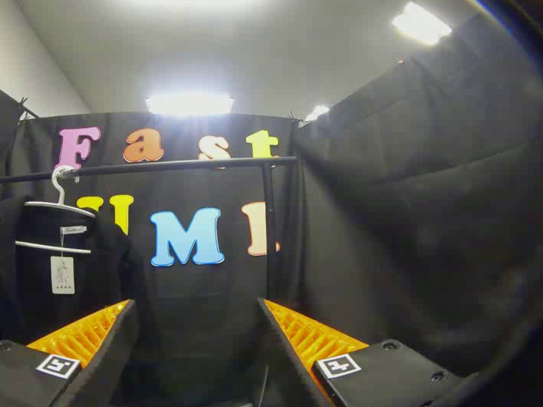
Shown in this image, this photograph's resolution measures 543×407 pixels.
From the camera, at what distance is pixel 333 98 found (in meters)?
3.230

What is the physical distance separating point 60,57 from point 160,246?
2.803 metres

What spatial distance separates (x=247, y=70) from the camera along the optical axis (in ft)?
8.384

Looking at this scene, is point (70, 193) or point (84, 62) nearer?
point (70, 193)

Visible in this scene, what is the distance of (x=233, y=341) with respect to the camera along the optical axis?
945 millimetres

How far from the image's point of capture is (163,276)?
3.141 feet

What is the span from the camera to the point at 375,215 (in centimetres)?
83.3

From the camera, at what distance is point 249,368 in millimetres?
922

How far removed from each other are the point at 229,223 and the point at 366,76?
299.9 centimetres

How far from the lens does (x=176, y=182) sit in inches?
44.50

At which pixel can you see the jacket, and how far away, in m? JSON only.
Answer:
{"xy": [43, 286], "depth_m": 0.299}

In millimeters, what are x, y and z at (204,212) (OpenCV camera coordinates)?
(-309, 47, 1113)

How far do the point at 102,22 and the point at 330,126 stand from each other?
2.394 m

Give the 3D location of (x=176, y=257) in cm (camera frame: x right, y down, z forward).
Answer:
(-41.0, 27.7, 100.6)

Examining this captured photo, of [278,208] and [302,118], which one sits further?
[302,118]

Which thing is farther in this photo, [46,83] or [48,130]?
[46,83]

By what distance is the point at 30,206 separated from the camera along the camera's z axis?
29.2cm

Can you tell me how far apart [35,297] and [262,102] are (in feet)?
11.372
